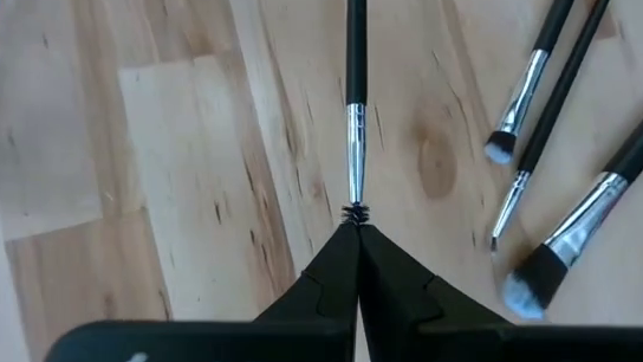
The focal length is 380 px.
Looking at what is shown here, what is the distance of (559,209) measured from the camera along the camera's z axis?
0.164m

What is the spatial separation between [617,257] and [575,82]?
0.266 ft

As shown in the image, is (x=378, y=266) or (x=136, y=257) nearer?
(x=378, y=266)

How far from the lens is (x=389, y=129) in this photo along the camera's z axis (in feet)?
0.497

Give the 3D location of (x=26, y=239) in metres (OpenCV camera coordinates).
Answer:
(-0.095, 0.019, 0.123)

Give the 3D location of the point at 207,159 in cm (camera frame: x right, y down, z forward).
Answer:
(-4.1, -0.8, 13.7)

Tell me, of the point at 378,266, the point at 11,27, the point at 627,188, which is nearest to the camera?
the point at 378,266

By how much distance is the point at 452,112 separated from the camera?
0.158 metres

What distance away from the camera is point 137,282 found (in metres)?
0.129

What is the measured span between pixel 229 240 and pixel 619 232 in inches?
6.69

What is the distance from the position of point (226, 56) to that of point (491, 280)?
0.446 ft

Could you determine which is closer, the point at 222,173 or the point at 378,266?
the point at 378,266

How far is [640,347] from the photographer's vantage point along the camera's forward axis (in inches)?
1.38

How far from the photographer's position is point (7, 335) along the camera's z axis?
12.0 cm

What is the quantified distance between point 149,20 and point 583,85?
0.186 meters

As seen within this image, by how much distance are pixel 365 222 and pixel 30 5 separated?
0.135 m

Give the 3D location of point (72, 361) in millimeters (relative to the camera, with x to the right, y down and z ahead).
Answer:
(-23, 17, 35)

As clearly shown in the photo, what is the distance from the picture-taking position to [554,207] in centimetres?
16.3

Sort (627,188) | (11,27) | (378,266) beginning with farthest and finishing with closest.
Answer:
(627,188)
(11,27)
(378,266)

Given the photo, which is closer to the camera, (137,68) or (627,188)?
(137,68)

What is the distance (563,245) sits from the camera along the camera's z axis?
153 mm

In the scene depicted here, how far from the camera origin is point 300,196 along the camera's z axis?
14.2cm

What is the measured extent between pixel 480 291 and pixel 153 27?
0.160 m
